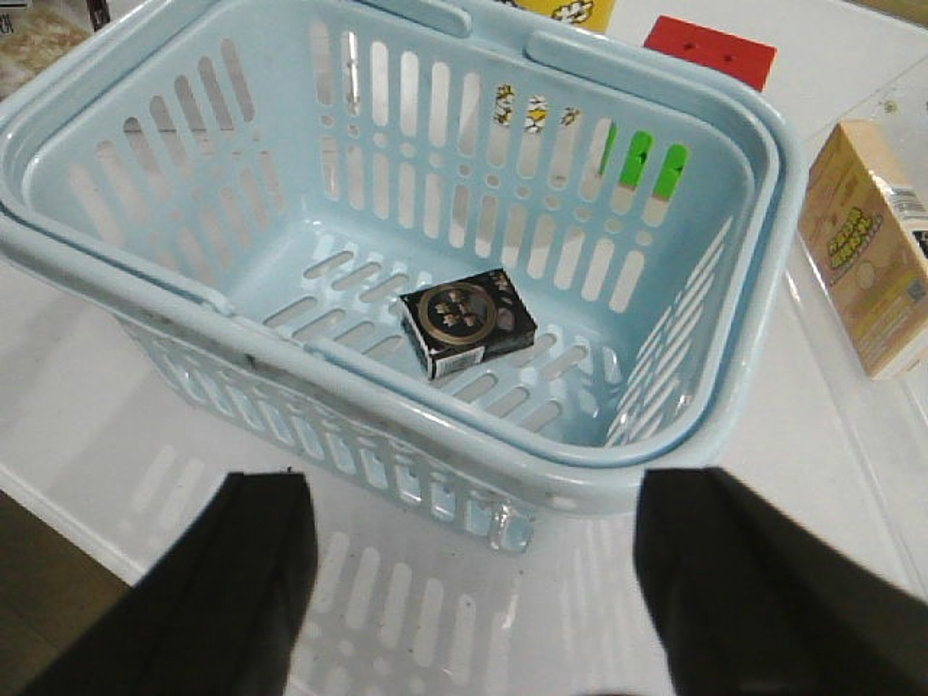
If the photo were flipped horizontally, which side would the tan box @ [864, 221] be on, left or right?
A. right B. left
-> B
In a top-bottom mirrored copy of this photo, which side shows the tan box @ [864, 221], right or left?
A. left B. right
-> B
